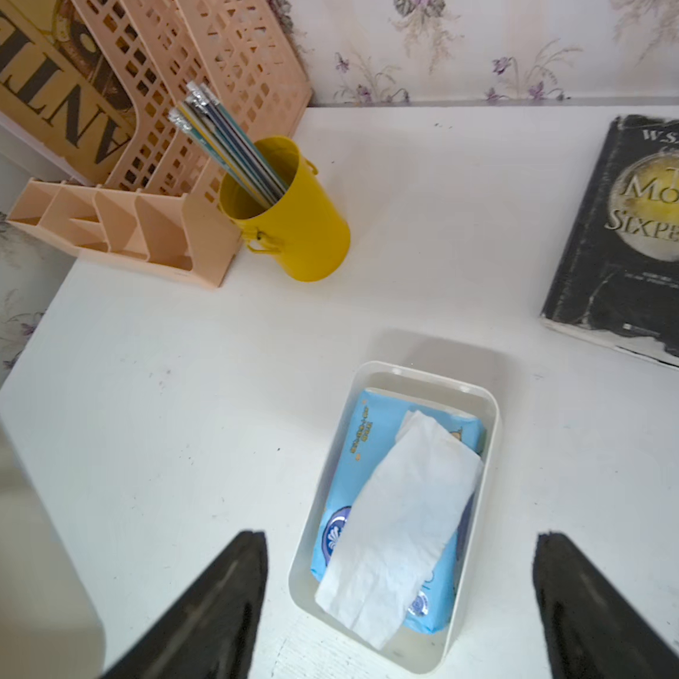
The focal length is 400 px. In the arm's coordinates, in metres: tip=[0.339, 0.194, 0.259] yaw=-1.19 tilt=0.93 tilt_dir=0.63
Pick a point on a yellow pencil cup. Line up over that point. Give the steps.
Yellow pencil cup: at (300, 230)
Where the gripper would land: (494, 531)
Error right in the picture ≈ -0.157 m
Error up in the picture ≈ 0.250 m
Picture right, in the arm's axes = (cos(yaw), sin(yaw)) = (cos(-1.19), sin(-1.19)) = (0.372, -0.928)
Picture up, in the arm's axes = (-sin(yaw), cos(yaw)) = (0.928, 0.372)
Move = error right * picture right + error up * picture up = -0.157 * (0.372, -0.928) + 0.250 * (0.928, 0.372) = (0.174, 0.239) m
Goal = tip + move = (0.339, 0.194) + (0.174, 0.239) = (0.513, 0.433) m
Distance to move = sqrt(0.174^2 + 0.239^2) = 0.296 m
Lined up already (within 0.02 m)? 0.296 >= 0.02, so no
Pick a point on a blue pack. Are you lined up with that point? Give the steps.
Blue pack: at (379, 409)
Where the gripper would land: (494, 531)
Error right in the picture ≈ -0.077 m
Error up in the picture ≈ 0.082 m
Picture right, in the arm's axes = (cos(yaw), sin(yaw)) = (cos(-1.19), sin(-1.19)) = (0.372, -0.928)
Picture up, in the arm's axes = (-sin(yaw), cos(yaw)) = (0.928, 0.372)
Move = error right * picture right + error up * picture up = -0.077 * (0.372, -0.928) + 0.082 * (0.928, 0.372) = (0.047, 0.102) m
Goal = tip + move = (0.339, 0.194) + (0.047, 0.102) = (0.386, 0.296) m
Distance to move = sqrt(0.047^2 + 0.102^2) = 0.112 m
Lined up (within 0.02 m)? 0.112 >= 0.02, so no
